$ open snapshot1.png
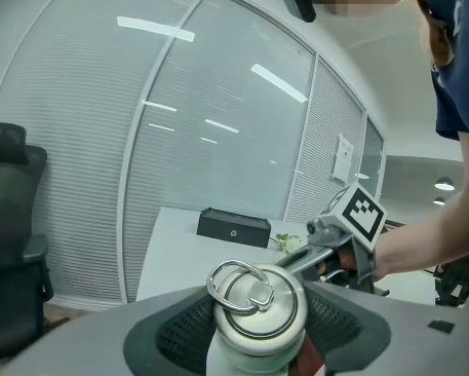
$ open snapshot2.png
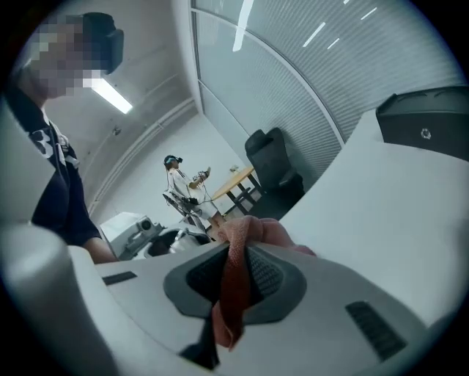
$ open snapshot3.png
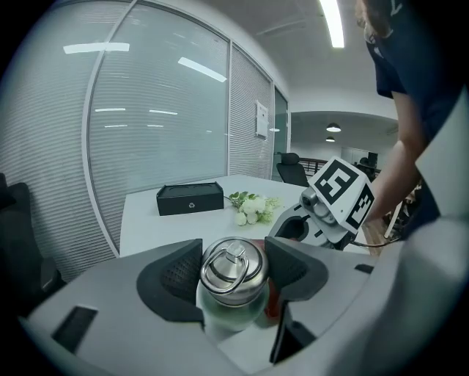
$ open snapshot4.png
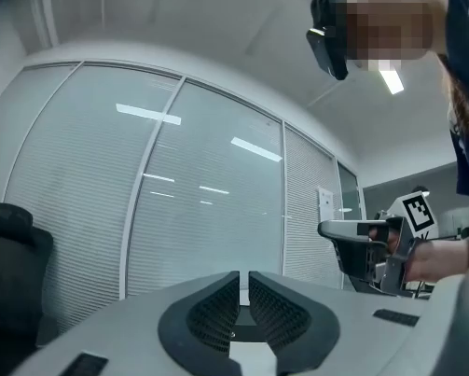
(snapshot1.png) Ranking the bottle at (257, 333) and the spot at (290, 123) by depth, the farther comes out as the spot at (290, 123).
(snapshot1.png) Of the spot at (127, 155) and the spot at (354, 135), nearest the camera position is the spot at (127, 155).
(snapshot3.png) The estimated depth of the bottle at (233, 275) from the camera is sixty-five millimetres.
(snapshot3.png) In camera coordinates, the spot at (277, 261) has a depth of seventy millimetres.
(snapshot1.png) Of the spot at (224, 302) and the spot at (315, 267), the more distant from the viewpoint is the spot at (315, 267).
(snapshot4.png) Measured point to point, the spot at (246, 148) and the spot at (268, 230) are six hundred ninety-six millimetres apart.
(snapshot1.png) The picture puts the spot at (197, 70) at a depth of eight hundred forty-seven millimetres.
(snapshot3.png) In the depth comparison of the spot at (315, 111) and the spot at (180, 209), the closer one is the spot at (180, 209).
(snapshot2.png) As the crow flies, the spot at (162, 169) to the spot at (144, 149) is eight hundred forty millimetres.
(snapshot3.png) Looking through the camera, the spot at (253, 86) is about one thousand one hundred ninety-three millimetres away.
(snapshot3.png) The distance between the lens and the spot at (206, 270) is sixty-nine millimetres.
